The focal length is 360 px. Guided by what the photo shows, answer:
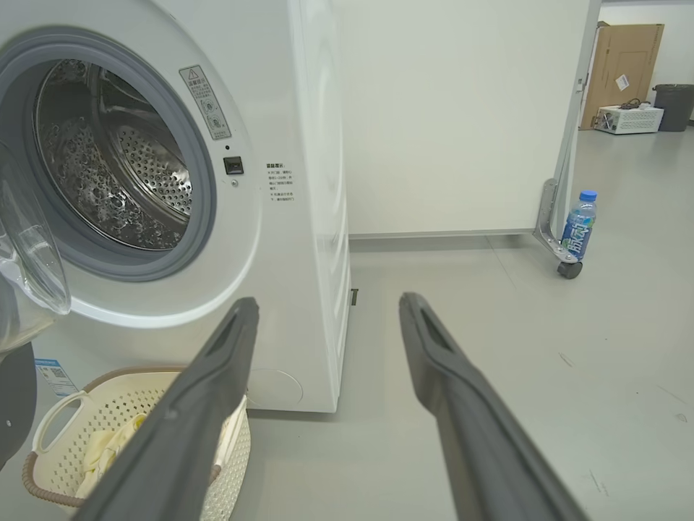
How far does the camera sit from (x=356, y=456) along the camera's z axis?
0.578 m

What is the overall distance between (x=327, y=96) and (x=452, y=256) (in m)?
0.739

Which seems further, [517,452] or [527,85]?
[527,85]

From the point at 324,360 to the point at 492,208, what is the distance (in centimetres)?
78.1

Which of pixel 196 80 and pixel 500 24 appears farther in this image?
pixel 500 24

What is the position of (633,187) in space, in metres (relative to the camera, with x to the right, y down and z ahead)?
(1.225, -0.311, 1.562)

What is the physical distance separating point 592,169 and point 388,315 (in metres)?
1.555

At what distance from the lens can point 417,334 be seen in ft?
0.309

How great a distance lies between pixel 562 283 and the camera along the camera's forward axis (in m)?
0.968

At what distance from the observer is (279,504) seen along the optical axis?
1.704 ft

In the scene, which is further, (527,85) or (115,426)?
(527,85)

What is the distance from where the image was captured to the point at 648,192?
1502 mm

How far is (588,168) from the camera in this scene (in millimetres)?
1834

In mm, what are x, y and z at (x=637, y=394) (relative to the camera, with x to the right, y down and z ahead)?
(521, 241, 653)

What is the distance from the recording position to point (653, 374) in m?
0.688

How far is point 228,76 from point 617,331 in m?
0.903

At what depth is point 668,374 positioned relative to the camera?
687 mm

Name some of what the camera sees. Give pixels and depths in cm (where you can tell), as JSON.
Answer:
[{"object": "washing machine", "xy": [309, 239], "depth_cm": 45.2}, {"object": "water bottle", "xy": [579, 226]}, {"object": "cardboard box", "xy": [624, 61], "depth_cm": 253.7}, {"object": "bare grey floor", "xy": [628, 375], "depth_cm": 69.2}]
